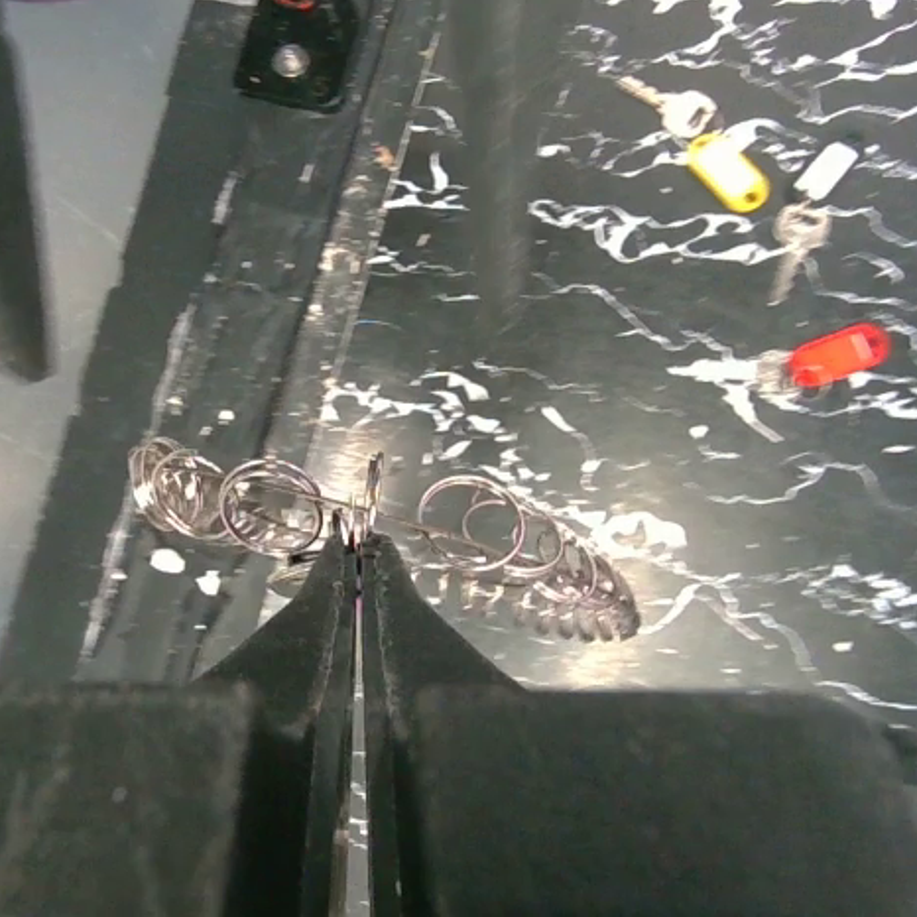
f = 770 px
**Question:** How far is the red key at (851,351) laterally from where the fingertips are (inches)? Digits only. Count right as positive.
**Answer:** 9.7

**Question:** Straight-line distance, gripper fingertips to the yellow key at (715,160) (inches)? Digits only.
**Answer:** 14.3

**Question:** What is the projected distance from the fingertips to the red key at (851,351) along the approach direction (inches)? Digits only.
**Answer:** 8.2

